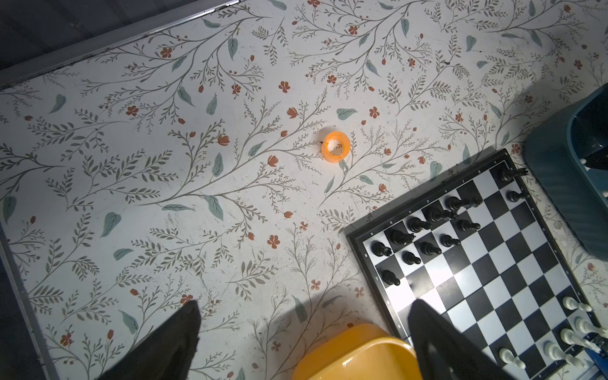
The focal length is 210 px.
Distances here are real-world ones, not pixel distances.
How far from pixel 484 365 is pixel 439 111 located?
1.193 ft

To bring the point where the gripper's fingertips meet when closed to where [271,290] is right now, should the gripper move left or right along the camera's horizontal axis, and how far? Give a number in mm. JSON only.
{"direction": "left", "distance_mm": 43}

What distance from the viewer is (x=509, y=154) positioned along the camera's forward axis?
329 millimetres

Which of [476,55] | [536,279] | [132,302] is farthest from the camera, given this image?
[476,55]

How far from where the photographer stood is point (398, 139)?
12.96 inches

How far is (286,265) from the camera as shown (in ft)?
0.952

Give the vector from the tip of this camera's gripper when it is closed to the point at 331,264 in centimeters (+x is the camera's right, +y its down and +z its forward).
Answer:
(3.8, 4.5, 20.2)

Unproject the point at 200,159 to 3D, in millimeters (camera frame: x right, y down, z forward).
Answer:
(-143, -39, 295)

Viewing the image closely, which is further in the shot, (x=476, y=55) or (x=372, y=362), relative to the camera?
(x=476, y=55)

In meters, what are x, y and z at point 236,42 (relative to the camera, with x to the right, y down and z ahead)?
(-0.102, -0.206, 0.320)

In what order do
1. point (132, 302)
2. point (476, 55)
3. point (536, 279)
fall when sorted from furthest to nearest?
point (476, 55) > point (536, 279) > point (132, 302)

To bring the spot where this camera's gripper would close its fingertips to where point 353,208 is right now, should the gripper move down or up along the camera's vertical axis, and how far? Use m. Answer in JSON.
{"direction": "up", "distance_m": 0.025}

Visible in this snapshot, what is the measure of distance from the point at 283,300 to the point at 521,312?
33.3 cm

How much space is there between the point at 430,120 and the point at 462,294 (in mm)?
242

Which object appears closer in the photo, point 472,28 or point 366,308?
point 366,308

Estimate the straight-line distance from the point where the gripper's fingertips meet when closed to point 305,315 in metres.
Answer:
0.218

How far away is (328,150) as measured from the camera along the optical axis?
0.301 m

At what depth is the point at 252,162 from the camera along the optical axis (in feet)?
0.991

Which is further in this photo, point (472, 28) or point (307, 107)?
point (472, 28)

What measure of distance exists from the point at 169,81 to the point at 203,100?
5.3cm

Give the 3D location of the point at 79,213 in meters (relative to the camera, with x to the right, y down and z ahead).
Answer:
(-0.286, 0.028, 0.271)

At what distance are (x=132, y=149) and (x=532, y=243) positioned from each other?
0.581m

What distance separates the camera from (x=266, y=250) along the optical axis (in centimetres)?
29.0

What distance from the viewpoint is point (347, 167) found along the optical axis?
316 millimetres

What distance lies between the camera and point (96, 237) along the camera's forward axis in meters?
0.270

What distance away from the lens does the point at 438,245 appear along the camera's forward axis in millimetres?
299

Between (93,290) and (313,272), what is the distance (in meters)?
0.275
